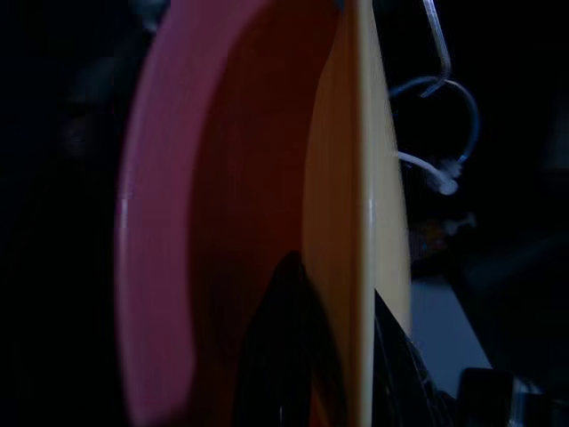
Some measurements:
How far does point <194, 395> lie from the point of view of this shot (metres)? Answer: About 0.082 metres
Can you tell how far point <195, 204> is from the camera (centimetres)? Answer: About 10.2 centimetres
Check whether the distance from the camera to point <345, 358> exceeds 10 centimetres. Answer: No
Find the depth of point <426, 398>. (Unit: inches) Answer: About 2.6 inches
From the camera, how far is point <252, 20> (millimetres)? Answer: About 108 millimetres
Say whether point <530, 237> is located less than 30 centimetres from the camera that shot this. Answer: No
